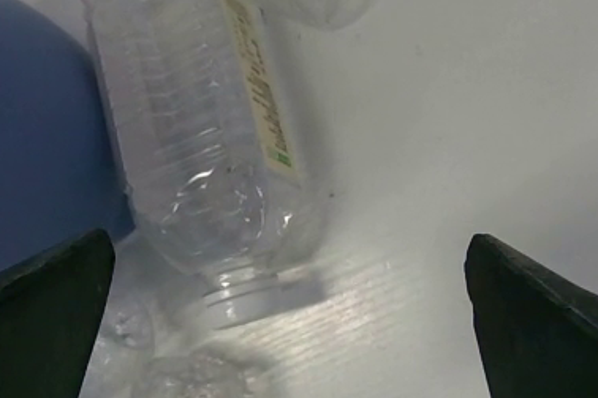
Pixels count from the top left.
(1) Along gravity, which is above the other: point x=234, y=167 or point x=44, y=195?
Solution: Point x=44, y=195 is higher.
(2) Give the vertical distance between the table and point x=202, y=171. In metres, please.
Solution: It's 0.066m up.
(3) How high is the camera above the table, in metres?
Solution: It's 0.340m up.
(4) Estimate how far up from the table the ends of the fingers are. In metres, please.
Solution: The tips are 0.199m up.
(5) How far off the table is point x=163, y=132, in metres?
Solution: Its height is 0.067m.
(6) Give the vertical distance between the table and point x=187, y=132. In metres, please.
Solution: It's 0.066m up.
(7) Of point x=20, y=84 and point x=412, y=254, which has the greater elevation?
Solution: It's point x=20, y=84.
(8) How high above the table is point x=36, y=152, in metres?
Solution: It's 0.105m up.
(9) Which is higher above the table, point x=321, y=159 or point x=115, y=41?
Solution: Point x=115, y=41 is higher.
